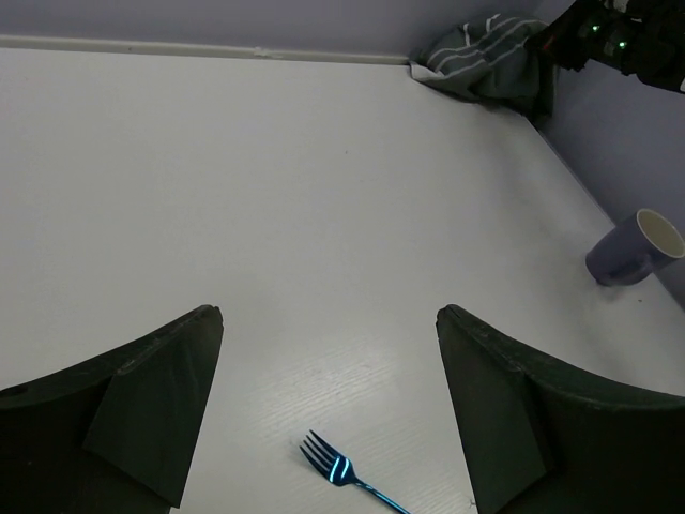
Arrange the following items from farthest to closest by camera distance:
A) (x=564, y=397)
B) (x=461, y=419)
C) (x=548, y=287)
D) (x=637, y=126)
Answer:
(x=637, y=126)
(x=548, y=287)
(x=461, y=419)
(x=564, y=397)

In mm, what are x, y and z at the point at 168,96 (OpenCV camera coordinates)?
(-214, -201, 501)

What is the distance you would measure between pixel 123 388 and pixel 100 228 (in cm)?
35.6

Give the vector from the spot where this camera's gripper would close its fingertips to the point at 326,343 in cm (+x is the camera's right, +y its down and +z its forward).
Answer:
(-1.2, 6.2, 26.0)

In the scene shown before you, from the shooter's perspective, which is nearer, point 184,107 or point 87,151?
point 87,151

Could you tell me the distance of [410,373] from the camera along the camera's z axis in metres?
0.427

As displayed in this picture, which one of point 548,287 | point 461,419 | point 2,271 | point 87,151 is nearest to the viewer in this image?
point 461,419

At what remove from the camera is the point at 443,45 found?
0.753 metres

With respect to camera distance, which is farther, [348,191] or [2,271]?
[348,191]

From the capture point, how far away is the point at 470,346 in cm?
11.2

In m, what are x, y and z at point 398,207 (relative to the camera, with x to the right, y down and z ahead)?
(0.069, -0.073, 0.546)

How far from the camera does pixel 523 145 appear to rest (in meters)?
0.754

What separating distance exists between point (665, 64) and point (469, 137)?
0.272 m

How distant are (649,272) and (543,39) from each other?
37.9cm

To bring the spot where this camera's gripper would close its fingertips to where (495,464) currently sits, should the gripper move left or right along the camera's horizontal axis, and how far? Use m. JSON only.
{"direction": "right", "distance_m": 0.040}

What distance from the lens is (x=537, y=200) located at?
677 mm

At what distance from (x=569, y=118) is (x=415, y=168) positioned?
0.421 metres

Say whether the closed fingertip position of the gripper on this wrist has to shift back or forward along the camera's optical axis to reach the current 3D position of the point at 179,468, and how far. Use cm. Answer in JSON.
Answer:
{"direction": "back", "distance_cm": 3.6}

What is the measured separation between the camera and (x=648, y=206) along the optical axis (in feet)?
2.385

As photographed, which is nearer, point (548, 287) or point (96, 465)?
point (96, 465)

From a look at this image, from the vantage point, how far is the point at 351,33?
679 millimetres

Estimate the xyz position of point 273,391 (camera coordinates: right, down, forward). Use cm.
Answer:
(-6.4, 11.3, 36.8)

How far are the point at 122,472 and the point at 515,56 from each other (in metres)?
0.839

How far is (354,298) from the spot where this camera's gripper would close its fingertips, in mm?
300

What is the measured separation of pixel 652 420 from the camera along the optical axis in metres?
0.047

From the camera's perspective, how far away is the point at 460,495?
38.1 centimetres

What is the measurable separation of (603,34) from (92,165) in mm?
647
